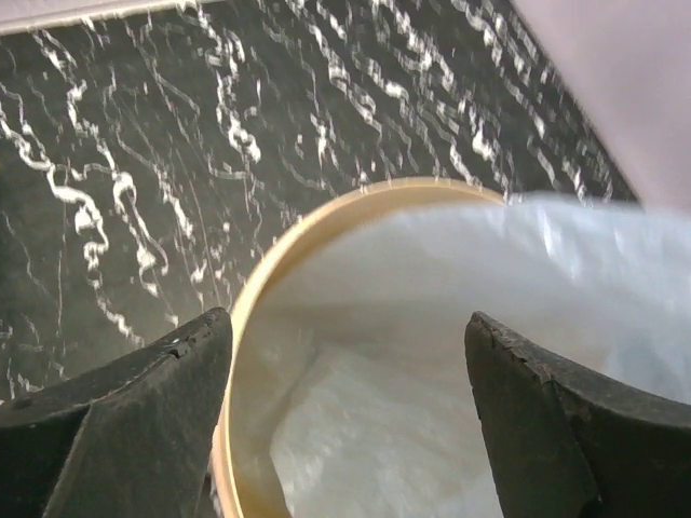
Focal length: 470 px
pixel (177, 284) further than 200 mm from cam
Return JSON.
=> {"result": true}
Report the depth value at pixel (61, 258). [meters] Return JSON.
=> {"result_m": 0.398}
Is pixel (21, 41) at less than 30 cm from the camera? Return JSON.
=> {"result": false}
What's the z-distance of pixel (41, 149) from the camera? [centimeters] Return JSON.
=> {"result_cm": 42.0}
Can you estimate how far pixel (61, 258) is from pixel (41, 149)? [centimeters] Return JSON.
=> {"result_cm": 10.4}
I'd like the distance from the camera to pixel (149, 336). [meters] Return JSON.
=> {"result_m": 0.405}
